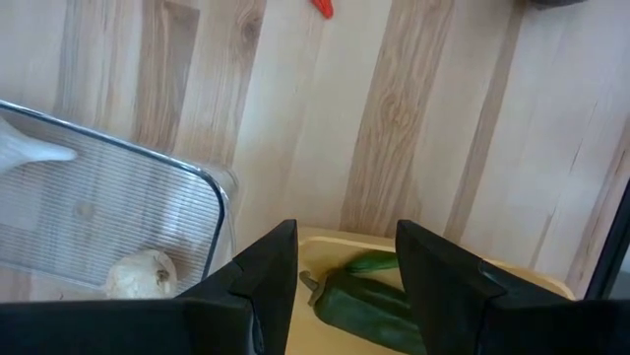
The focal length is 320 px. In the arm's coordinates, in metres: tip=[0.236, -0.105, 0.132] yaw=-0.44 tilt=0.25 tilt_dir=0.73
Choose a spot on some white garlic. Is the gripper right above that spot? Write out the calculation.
White garlic: pixel (141, 274)
Going straight down, the gripper lands at: (314, 184)
Gap right in the picture ≈ -0.118 m
Gap up in the picture ≈ -0.054 m
Picture right, in the arm's axes = (cos(yaw), sin(yaw)) = (cos(-0.44), sin(-0.44)) = (0.905, -0.426)
Picture up, in the arm's axes = (-sin(yaw), cos(yaw)) = (0.426, 0.905)
Move = gap right × picture right + gap up × picture up = -0.118 × (0.905, -0.426) + (-0.054) × (0.426, 0.905) = (-0.130, 0.001) m
Goal = tip + move = (0.236, -0.105) + (-0.130, 0.001) = (0.106, -0.104) m
Distance to move = √((-0.130)² + 0.001²) = 0.130 m
Lined up (within 0.02 m)? 0.130 ≥ 0.02, so no
